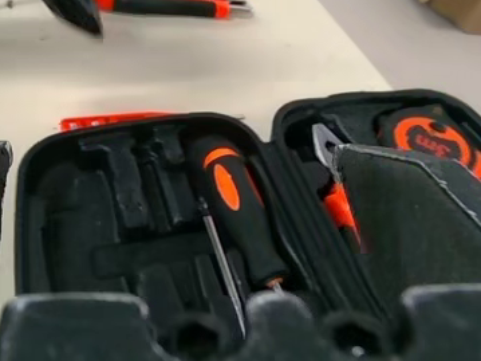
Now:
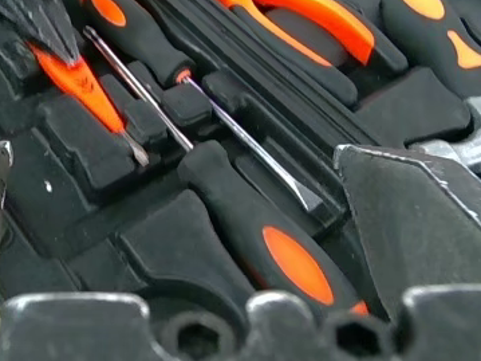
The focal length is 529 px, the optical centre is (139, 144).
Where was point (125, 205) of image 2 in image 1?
out of view
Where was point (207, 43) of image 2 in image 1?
[306, 257]
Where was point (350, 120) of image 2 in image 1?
out of view
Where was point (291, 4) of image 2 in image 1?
hidden
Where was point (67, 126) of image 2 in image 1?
[152, 298]
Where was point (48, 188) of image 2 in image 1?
hidden
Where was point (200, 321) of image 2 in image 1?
on the gripper
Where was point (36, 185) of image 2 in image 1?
hidden
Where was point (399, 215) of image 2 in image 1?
on the gripper
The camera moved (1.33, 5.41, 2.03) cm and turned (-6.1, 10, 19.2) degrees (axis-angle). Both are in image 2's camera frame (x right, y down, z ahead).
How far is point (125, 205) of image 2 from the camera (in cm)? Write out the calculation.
Same point in image 1: out of view, so can't triangulate
Depth by eye ≈ 22.0 cm
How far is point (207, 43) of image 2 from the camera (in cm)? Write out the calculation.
Same point in image 1: (306, 257)
Lens distortion: small
Without the rotation = (306, 257) rotated by (6.1, -10, -19.2) degrees = (226, 154)
Disparity in y = 154 - 43 = 111 px
Pixels from centre = 154 - 144 = 10 px
Depth = (focal length * move down - pixels from centre * move ahead) / disparity = (529 * 5.41 - 10 * 2.03) / 111 = (2861.89 - 20.3) / 111 = 2841.59 / 111 = 25.6 cm
